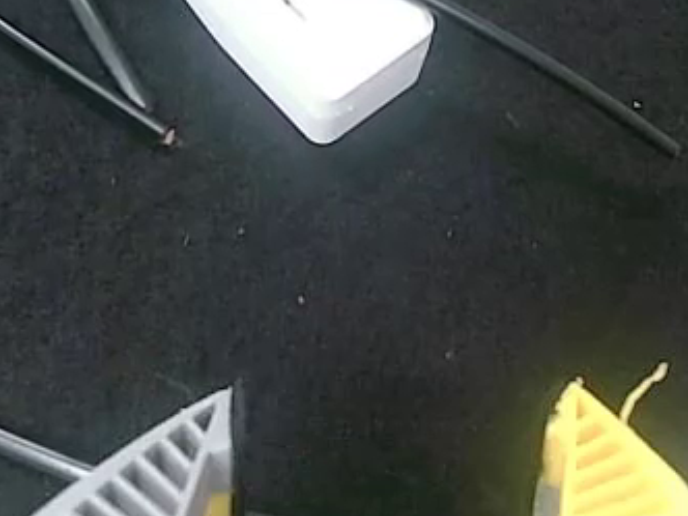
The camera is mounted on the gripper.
How far away does pixel (x=425, y=318) sit from the point where this was shot?
approx. 18.1 centimetres
Is pixel (x=187, y=193) less than 11 centimetres from the camera?
no
What distance separates pixel (x=338, y=440) from the camera?
approx. 17.0 centimetres
Distance between pixel (x=187, y=193) and pixel (x=338, y=440) please
approx. 5.5 centimetres
Depth of pixel (x=243, y=403) from the viewer?
approx. 17.0 centimetres
Depth estimate for pixel (x=546, y=270), please.
approx. 18.9 centimetres
Report the depth value at pixel (x=61, y=164).
approx. 17.9 centimetres
